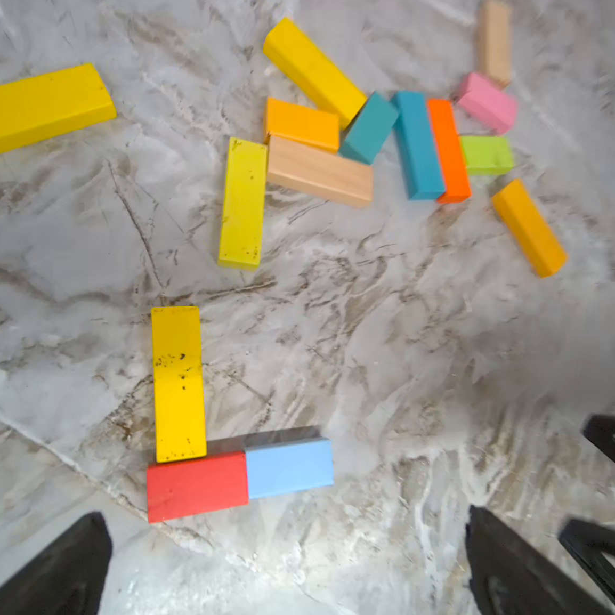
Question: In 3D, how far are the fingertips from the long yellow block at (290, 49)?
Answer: 0.324 m

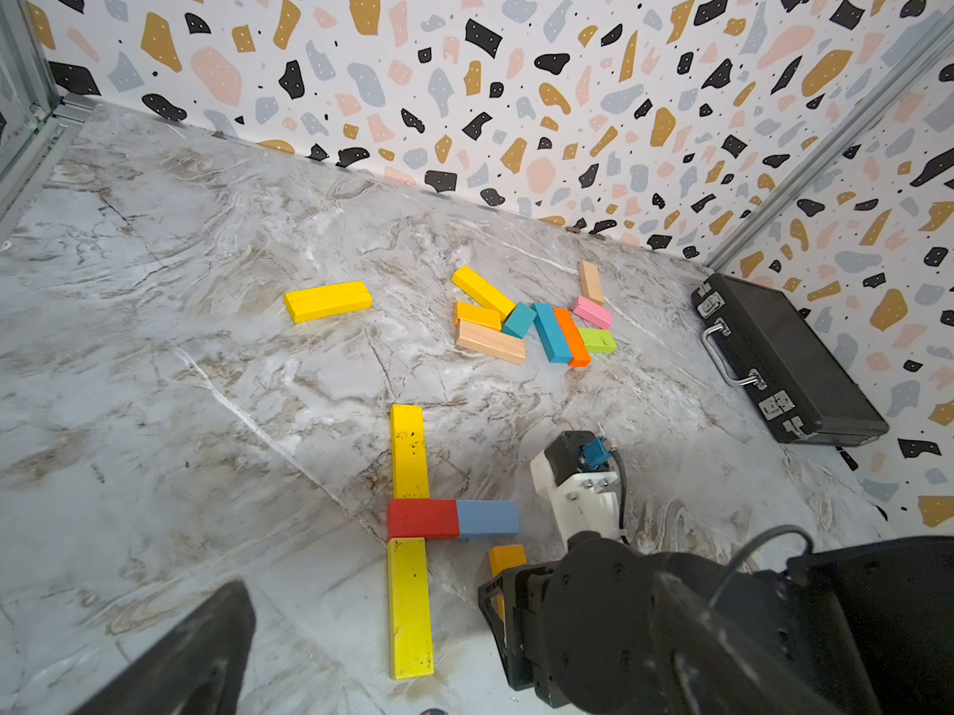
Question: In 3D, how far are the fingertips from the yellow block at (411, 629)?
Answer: 0.238 m

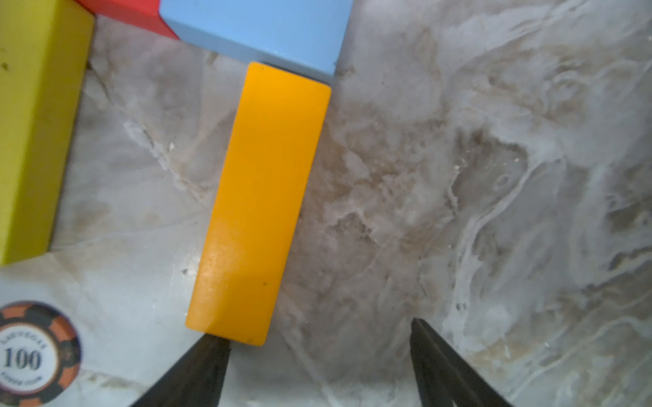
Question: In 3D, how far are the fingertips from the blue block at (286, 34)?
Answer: 0.105 m

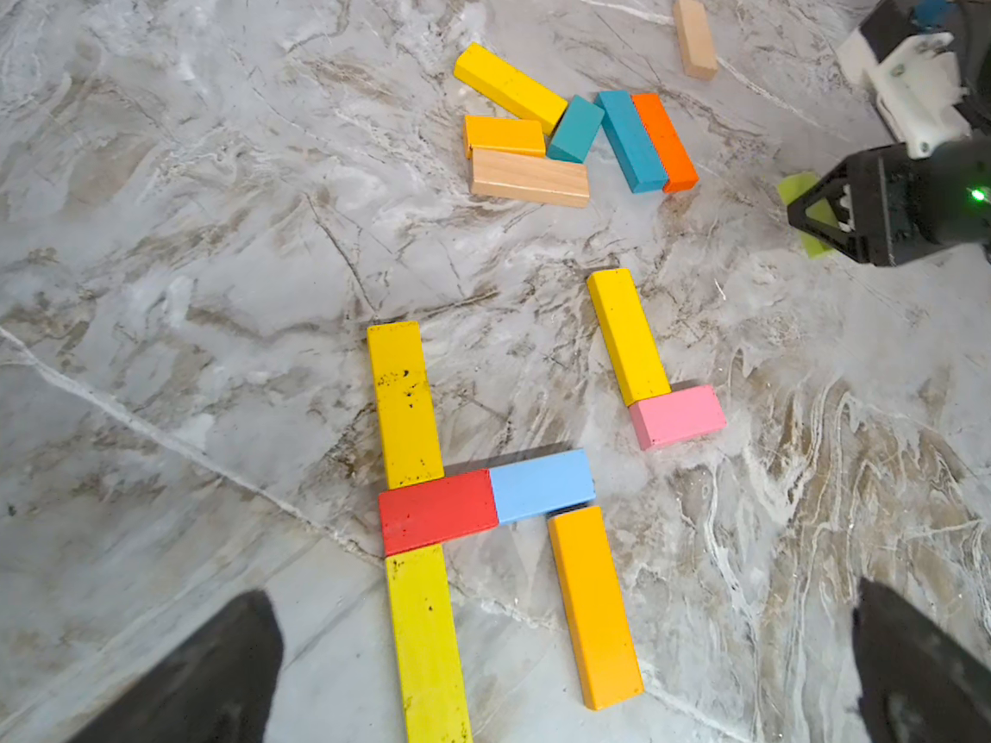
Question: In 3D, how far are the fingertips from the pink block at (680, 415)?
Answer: 0.297 m

